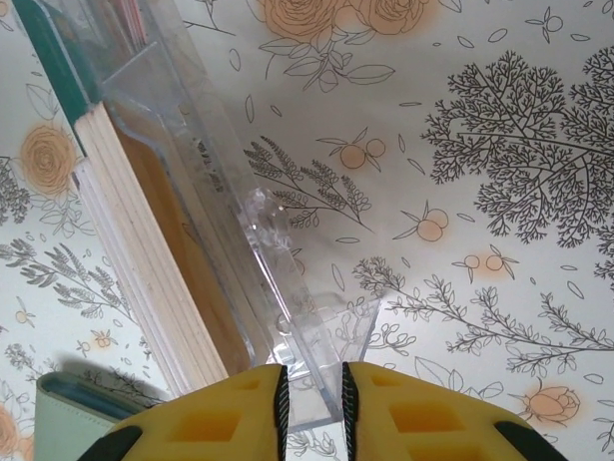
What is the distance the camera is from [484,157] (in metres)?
0.163

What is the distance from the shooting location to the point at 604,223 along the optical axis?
0.504 ft

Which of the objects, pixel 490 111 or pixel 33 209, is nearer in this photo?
pixel 490 111

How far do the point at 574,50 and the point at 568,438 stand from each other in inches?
6.39

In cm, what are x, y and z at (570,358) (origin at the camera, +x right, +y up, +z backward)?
(11.2, -5.5, -16.3)

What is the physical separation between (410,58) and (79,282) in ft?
0.720

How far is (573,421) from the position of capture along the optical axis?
0.166 m

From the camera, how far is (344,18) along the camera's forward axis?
172 mm

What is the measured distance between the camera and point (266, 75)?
185 millimetres

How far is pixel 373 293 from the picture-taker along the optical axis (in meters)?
0.183

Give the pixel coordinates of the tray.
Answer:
[248,252]

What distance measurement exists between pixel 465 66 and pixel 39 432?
0.300 meters

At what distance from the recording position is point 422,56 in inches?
6.49

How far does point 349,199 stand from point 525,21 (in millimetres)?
100

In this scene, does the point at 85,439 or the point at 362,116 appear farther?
the point at 85,439

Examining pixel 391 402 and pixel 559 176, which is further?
pixel 559 176

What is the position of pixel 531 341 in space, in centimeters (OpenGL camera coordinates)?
(9.7, -4.8, -16.7)

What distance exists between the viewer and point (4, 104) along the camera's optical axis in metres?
0.231
